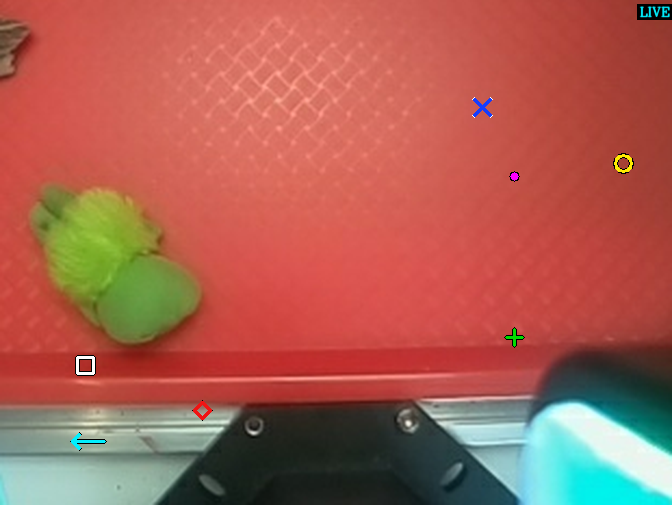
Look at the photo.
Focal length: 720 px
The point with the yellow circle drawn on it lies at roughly 32 centimetres from the camera.
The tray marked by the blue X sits 32 centimetres from the camera.
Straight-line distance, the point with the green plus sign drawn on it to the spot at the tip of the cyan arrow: 19 centimetres.
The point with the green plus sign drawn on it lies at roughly 32 centimetres from the camera.
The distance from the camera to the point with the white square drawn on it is 29 centimetres.
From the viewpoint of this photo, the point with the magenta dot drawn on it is 32 centimetres away.
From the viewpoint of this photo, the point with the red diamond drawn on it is 30 centimetres away.
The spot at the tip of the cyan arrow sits 30 centimetres from the camera.
